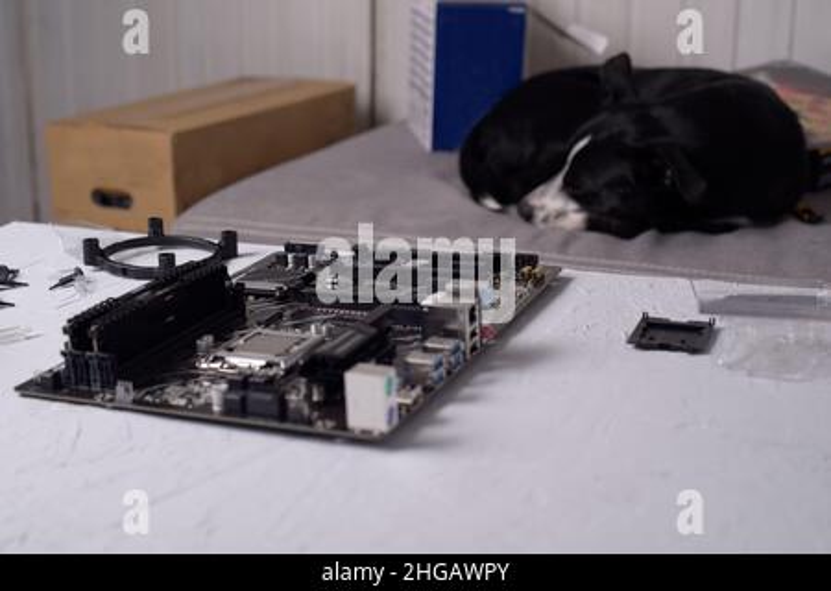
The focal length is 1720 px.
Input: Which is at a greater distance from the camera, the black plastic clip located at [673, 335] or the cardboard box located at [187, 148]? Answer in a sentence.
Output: Of the black plastic clip located at [673, 335] and the cardboard box located at [187, 148], the one farther from the camera is the cardboard box.
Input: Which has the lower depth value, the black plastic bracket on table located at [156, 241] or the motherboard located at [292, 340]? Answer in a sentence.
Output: Of the black plastic bracket on table located at [156, 241] and the motherboard located at [292, 340], the shallower in depth is the motherboard.
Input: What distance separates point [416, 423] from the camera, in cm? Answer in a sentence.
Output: From the lens, point [416, 423] is about 96.8 cm away.
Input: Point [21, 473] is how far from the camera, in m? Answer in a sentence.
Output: Measured from the camera, point [21, 473] is 0.916 m away.
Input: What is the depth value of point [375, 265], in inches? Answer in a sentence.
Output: The estimated depth of point [375, 265] from the camera is 45.8 in.
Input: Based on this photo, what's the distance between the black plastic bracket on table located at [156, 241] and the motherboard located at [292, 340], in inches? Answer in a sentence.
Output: distance from the black plastic bracket on table located at [156, 241] to the motherboard located at [292, 340] is roughly 12.1 in
